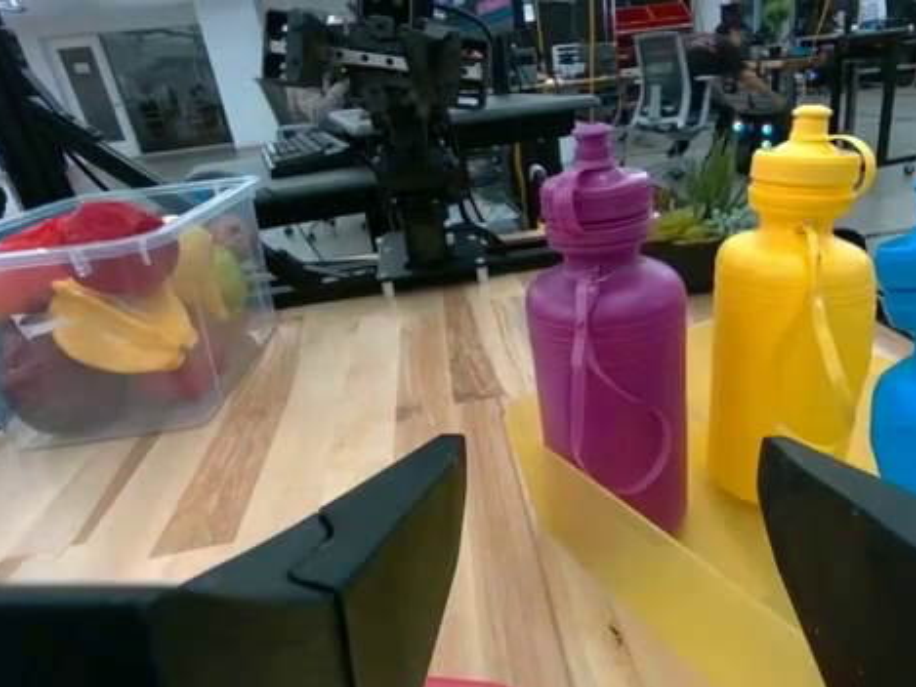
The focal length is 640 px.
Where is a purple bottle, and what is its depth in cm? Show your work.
Pixel: (606, 301)
Edge pixels: (530, 328), (684, 326)
Apparent size = √((684 - 530)² + (328 - 326)²) = 154 px
Actual size ≈ 6.8 cm
Depth = focal length × actual size / apparent size = 640 × 6.8 / 154 = 28.3 cm
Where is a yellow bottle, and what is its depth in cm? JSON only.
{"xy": [793, 280], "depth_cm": 28.1}
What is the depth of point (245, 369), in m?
0.566
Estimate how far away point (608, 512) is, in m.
0.266
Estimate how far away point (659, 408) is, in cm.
28.1
